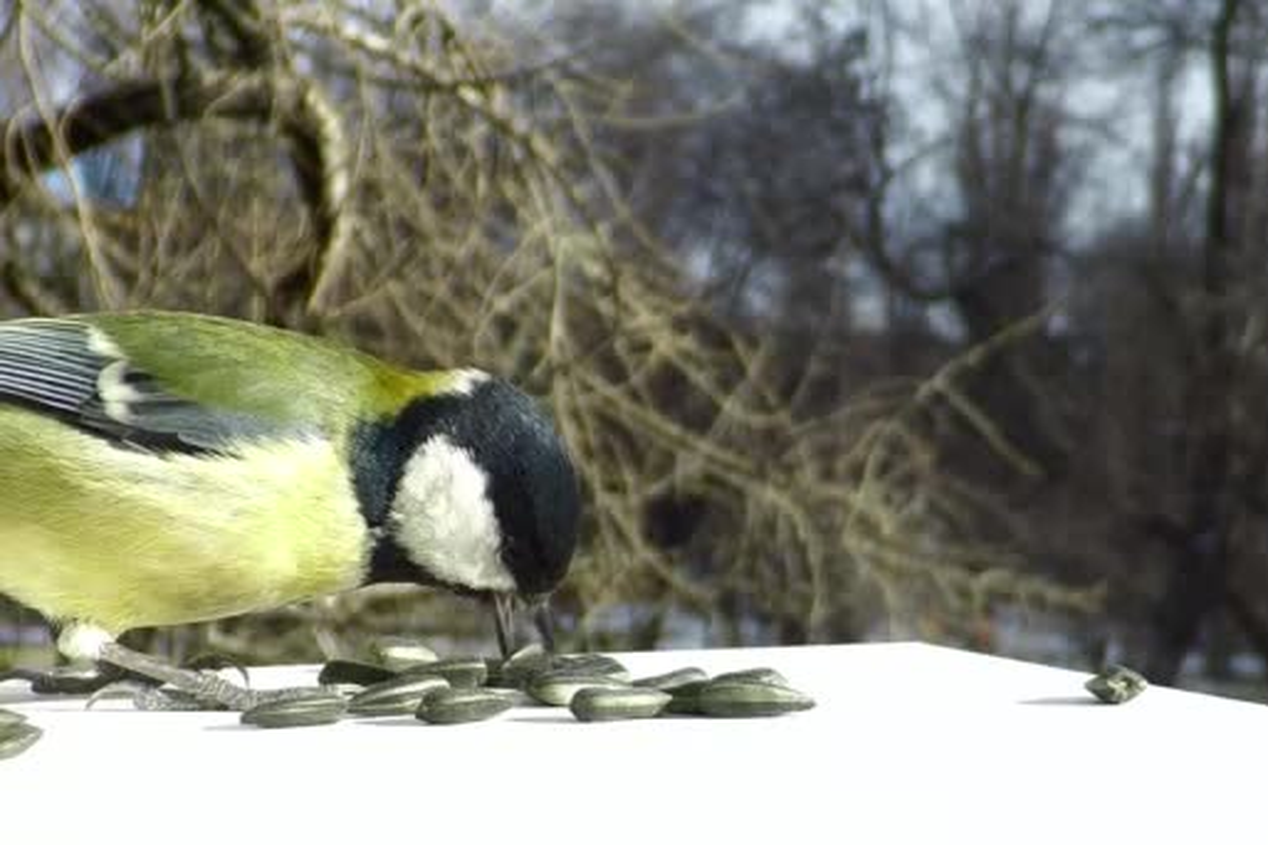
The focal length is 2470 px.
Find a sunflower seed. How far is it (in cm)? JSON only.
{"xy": [750, 700], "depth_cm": 24.4}
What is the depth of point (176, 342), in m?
0.27
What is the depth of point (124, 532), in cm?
25.6
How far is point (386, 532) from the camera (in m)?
0.26
